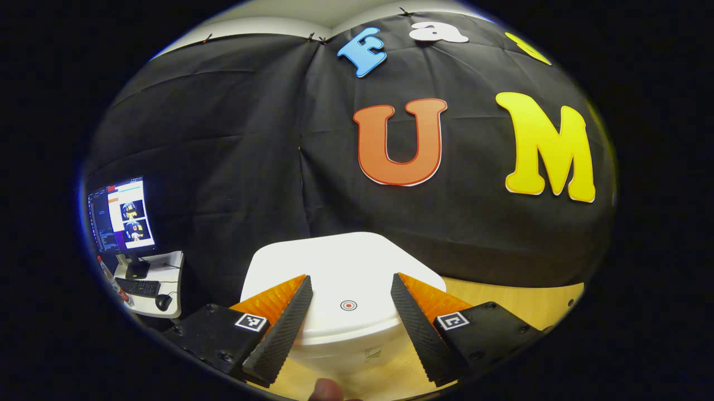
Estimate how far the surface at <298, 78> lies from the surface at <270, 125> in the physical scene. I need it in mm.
316 millimeters
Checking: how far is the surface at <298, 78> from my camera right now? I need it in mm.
611 millimeters
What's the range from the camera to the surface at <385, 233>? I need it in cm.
57.0 centimeters
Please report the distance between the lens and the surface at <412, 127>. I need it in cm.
44.4 centimeters
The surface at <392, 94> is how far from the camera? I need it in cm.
45.7 centimeters
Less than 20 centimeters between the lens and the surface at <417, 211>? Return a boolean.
false
